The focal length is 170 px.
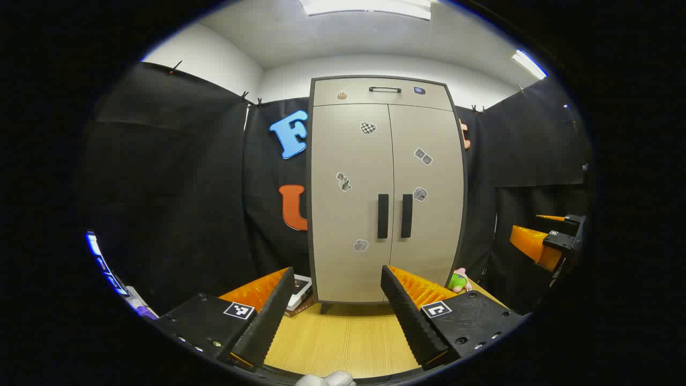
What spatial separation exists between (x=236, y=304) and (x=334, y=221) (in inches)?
17.50

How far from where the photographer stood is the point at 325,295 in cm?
53.8

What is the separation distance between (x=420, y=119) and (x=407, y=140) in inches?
4.28

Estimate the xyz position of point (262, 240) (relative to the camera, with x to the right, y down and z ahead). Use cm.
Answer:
(-50.9, 33.5, 99.5)

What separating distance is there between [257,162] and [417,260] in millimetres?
1031

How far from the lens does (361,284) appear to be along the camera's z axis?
0.519 m

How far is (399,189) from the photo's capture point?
487mm

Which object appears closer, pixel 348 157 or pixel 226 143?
pixel 348 157

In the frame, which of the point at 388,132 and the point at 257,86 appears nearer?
the point at 388,132

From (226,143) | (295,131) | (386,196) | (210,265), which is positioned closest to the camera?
(386,196)

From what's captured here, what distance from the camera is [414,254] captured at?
19.49 inches

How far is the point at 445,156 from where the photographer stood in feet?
1.561

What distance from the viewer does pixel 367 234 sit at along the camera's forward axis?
0.501 meters

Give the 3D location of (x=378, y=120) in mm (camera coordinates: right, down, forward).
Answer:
(115, -266, 484)

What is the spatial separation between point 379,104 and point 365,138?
0.154 meters

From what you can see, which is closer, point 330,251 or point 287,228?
point 330,251

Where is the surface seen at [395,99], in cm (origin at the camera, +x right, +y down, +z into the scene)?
(18.2, -36.9, 47.6)

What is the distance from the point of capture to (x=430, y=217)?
487mm

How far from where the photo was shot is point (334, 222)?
508 millimetres

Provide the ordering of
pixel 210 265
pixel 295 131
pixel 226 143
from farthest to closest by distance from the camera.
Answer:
pixel 295 131 → pixel 226 143 → pixel 210 265

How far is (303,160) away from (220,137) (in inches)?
20.92

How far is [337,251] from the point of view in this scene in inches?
20.33

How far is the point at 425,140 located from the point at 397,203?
0.814 feet
